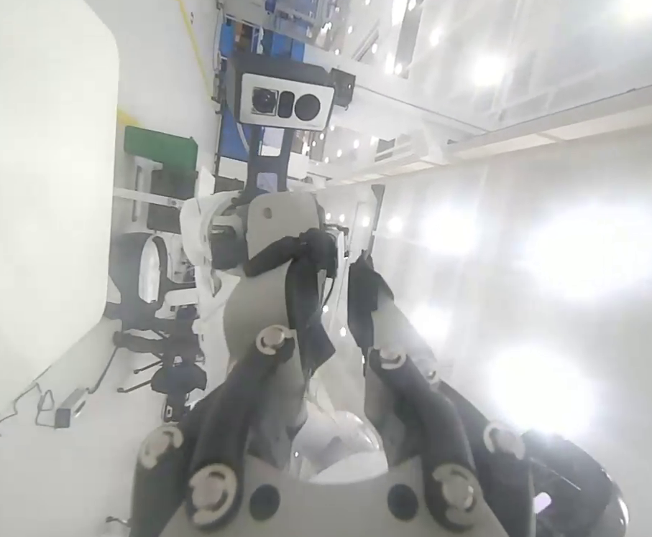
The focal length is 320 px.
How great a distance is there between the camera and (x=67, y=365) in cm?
213.1

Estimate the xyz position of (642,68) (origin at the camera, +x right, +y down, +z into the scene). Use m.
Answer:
(4.446, -2.800, 4.302)

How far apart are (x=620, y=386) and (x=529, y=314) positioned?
5.043 feet

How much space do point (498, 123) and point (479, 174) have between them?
1079mm

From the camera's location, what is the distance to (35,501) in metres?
1.918

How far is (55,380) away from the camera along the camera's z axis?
2041 mm

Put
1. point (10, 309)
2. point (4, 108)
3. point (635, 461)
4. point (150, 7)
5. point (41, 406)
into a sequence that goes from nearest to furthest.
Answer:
point (4, 108) → point (10, 309) → point (41, 406) → point (150, 7) → point (635, 461)

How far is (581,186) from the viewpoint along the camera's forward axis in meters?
5.007

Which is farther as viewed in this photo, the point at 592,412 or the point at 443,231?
the point at 443,231

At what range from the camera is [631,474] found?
156.57 inches

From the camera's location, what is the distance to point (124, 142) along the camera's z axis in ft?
7.697

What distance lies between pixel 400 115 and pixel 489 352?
17.319 feet

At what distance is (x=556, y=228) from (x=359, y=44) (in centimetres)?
600.7

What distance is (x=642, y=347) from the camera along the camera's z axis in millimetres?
4020

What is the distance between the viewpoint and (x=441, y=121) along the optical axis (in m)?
7.074

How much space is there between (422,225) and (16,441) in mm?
7670

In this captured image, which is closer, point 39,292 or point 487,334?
point 39,292

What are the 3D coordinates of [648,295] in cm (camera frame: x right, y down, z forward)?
(430.8, 35.9, 403.1)

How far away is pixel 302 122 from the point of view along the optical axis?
0.741 ft

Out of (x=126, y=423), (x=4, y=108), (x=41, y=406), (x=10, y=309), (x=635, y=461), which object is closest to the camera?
(x=4, y=108)

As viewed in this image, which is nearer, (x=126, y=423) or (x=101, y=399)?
(x=101, y=399)

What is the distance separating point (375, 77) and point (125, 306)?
652.4 centimetres

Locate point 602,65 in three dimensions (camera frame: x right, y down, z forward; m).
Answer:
(4.314, -3.155, 4.814)
